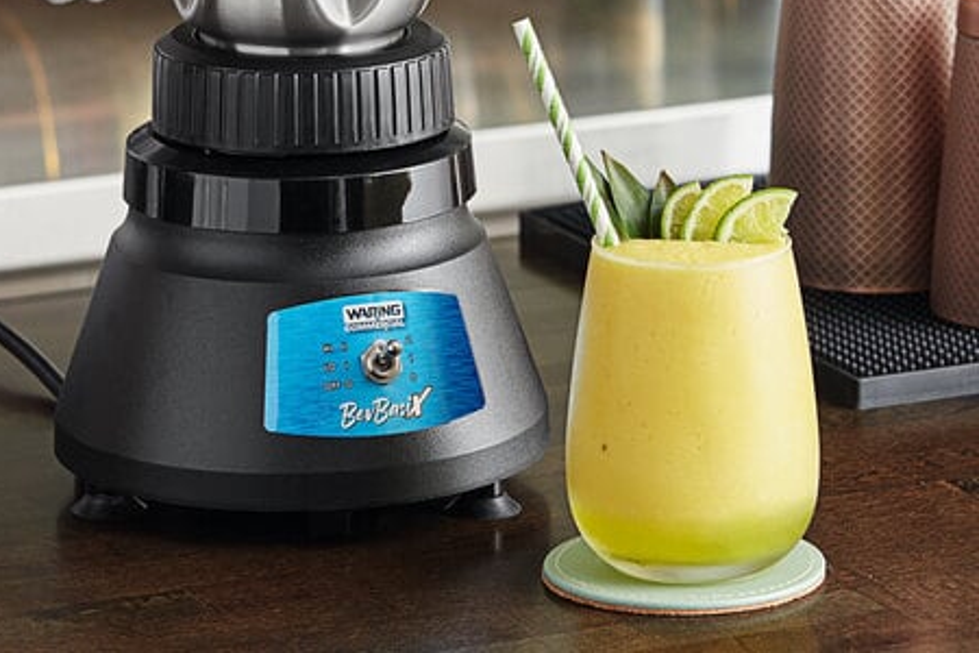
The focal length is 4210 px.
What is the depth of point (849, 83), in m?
1.71
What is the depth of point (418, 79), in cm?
151.1
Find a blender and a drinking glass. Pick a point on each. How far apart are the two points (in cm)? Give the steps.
Blender: at (299, 72), depth ≈ 149.7 cm
Drinking glass: at (692, 410), depth ≈ 143.0 cm
Gap across the image ≈ 17.6 cm
Depth gap = 149.7 - 143.0 = 6.7 cm
Straight-line distance = √(gap across the image² + depth gap²) = √(17.6² + 6.7²) = 18.8 cm
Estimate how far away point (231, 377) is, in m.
1.48
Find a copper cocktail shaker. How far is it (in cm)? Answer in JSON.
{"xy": [866, 53], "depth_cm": 171.1}
